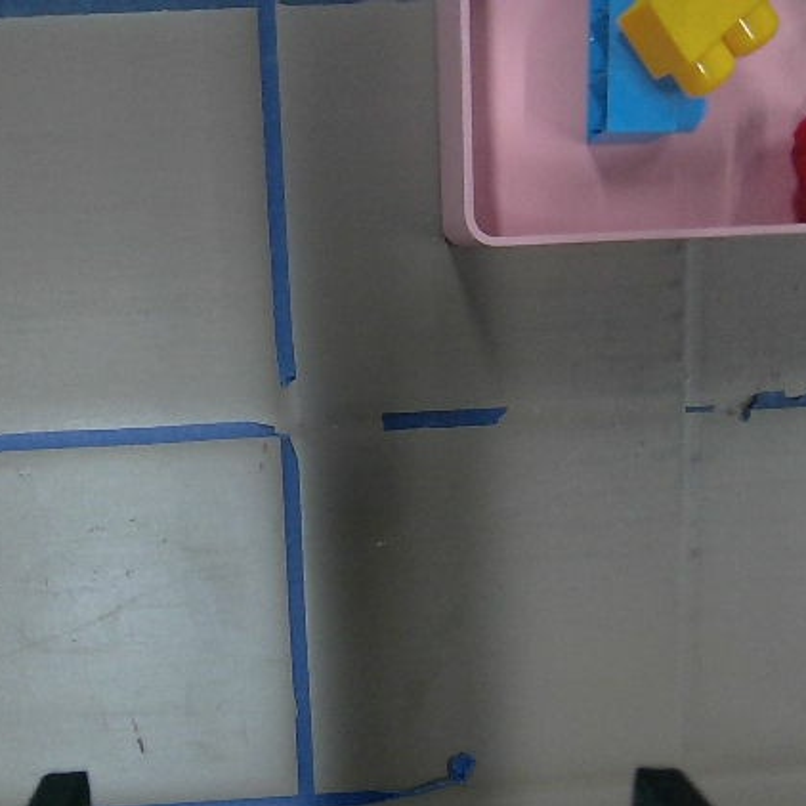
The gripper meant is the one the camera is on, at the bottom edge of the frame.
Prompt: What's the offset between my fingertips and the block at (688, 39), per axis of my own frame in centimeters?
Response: 17.6 right; 23.1 up; 29.9 forward

